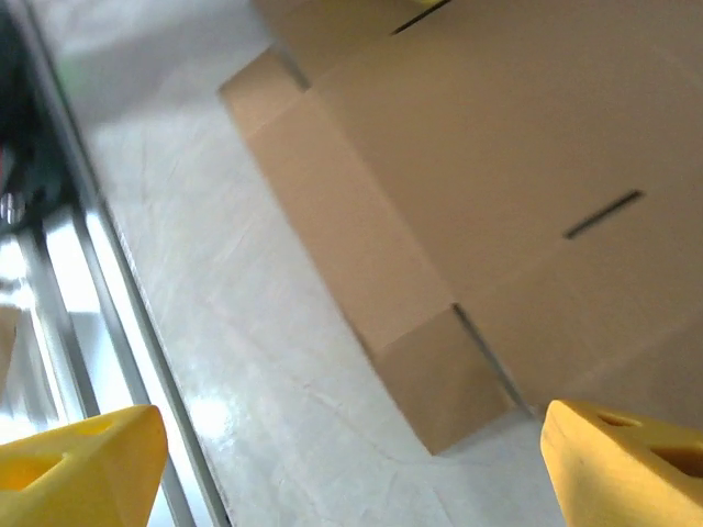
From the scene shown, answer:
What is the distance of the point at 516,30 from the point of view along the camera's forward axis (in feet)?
0.80

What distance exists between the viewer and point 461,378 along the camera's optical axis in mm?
201

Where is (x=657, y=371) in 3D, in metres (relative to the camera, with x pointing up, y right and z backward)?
(-0.046, 0.135, -0.186)

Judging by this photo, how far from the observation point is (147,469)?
0.284 ft

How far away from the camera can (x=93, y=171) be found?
0.28 m

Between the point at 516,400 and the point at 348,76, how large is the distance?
0.661 feet

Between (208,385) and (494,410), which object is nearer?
(494,410)

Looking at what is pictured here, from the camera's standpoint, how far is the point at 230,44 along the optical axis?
286mm

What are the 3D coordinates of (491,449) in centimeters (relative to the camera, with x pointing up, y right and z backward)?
(-8.2, 6.5, -19.1)

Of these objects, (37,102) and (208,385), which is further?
(37,102)

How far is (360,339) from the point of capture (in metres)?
0.22

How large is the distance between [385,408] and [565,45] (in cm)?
21.7

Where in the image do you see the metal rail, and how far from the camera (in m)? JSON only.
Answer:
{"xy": [66, 286], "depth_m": 0.261}

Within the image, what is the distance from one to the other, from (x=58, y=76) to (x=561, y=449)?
15.04 inches

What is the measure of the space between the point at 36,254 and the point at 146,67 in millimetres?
144

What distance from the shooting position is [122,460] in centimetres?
7.8

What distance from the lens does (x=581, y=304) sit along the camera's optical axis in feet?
0.65

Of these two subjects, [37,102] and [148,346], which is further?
[37,102]
